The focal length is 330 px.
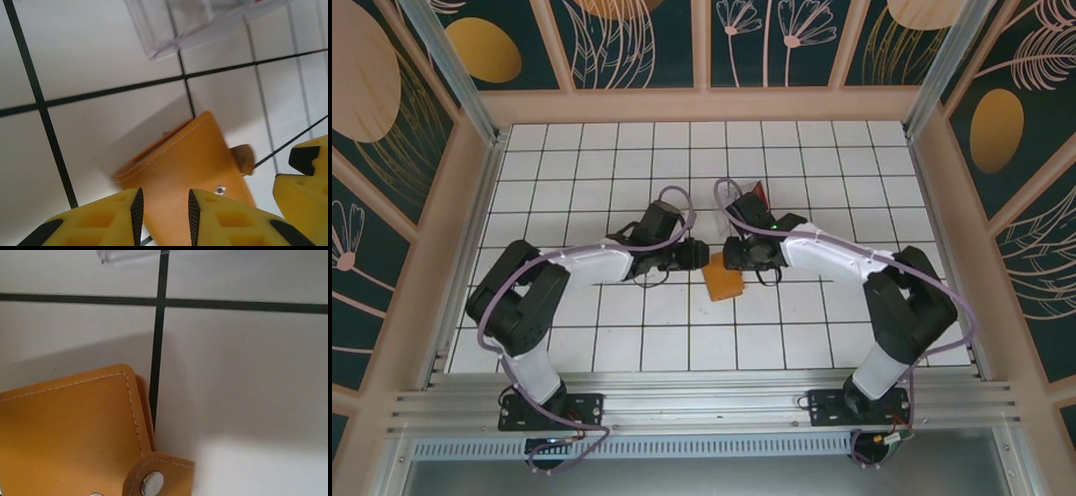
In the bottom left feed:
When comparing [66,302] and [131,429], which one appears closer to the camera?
[131,429]

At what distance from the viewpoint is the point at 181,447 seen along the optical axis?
0.475 ft

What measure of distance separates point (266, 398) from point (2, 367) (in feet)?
0.41

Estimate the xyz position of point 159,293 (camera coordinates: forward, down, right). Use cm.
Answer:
(14.6, -3.4, -0.2)

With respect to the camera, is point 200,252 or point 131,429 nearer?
point 131,429

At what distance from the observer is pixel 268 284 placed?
0.460 ft

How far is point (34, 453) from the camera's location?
134mm

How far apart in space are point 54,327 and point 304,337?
0.356 ft

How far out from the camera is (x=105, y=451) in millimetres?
125

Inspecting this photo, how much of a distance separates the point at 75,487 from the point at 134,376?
2.02 inches

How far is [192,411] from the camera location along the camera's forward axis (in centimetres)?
14.4

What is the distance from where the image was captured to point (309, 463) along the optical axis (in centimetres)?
13.8

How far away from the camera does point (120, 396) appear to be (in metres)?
0.12

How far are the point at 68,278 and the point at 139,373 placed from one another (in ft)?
0.18

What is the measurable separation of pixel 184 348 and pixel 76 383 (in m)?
0.05

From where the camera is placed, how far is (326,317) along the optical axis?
0.14m

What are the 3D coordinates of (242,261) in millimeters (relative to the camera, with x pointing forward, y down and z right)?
(142, -45, 32)

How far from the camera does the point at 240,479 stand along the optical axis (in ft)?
0.46

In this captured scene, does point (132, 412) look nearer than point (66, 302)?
Yes

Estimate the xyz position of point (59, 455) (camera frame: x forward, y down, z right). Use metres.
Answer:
(0.131, 0.034, -0.043)

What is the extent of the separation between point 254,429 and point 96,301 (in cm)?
8.9
